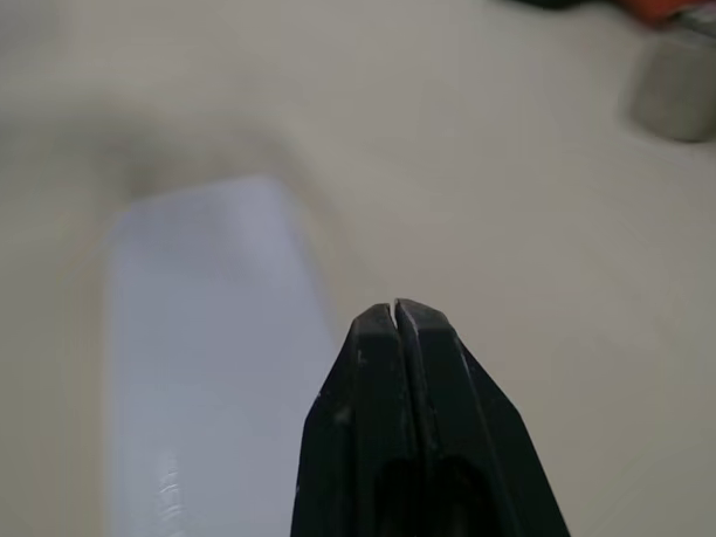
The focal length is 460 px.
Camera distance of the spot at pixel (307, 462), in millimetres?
62 mm
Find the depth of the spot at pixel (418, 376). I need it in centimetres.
6.8 cm
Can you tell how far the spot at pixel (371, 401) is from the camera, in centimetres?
6.5 cm
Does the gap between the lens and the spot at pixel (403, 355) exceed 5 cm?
Yes
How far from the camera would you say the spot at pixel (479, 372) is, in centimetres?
7.1 cm
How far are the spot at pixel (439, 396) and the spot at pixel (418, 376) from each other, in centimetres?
0.5 cm
